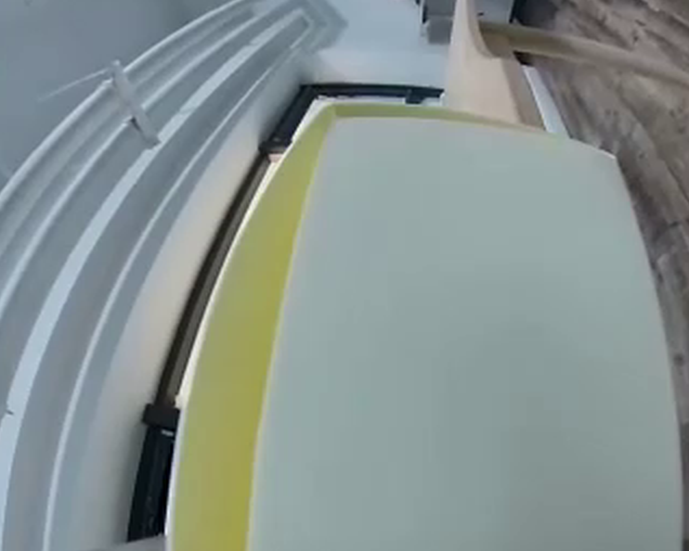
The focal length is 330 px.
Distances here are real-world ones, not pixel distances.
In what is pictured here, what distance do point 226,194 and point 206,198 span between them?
179 millimetres

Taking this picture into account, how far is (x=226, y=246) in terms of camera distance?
1.69 metres

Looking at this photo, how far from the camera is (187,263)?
1487 mm

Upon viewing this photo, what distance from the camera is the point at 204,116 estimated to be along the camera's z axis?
184.8 cm

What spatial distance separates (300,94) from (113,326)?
212.5 centimetres

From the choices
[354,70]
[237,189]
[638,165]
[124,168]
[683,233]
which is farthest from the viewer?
[354,70]

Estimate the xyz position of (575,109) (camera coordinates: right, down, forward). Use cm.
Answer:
(115.5, -95.9, 147.9)

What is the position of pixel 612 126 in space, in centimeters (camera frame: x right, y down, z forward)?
(106.6, -70.2, 111.4)

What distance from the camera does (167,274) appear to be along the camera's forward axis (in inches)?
53.36

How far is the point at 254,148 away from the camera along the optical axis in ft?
6.62

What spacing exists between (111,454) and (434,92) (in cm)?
291.6

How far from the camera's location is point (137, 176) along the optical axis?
143.3 cm

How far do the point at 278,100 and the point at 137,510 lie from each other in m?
2.40

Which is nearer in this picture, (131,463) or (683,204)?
(683,204)

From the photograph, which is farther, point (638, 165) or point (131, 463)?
point (131, 463)

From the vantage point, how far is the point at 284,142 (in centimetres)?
213.0

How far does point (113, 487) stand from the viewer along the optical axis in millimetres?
935

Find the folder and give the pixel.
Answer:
(471, 454)
